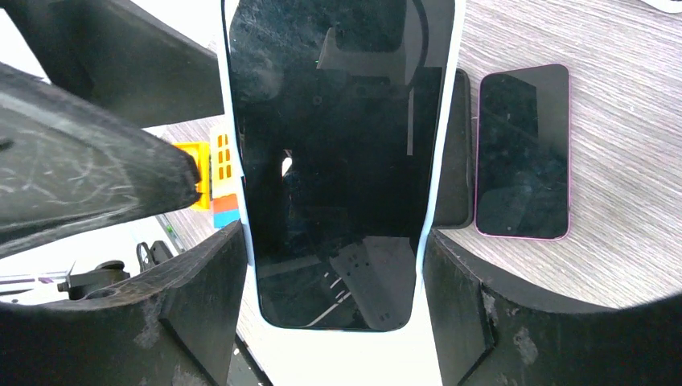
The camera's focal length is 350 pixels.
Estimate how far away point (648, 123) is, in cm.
25.6
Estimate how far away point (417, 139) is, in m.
0.123
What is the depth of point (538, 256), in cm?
28.4
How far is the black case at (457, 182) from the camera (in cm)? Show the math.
Real size ≈ 11.9 cm
Opposite edges: (451, 228), (470, 100)
Size in pixels = √((470 - 451)² + (228 - 100)²) = 129 px
Distance from the camera = focal length × real size / size in pixels = 350 × 11.9 / 129 = 32.3 cm
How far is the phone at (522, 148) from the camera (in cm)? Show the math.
Real size ≈ 14.5 cm
Opposite edges: (522, 69), (522, 237)
Size in pixels = 237 - 69 = 168 px
Distance from the camera = focal length × real size / size in pixels = 350 × 14.5 / 168 = 30.2 cm
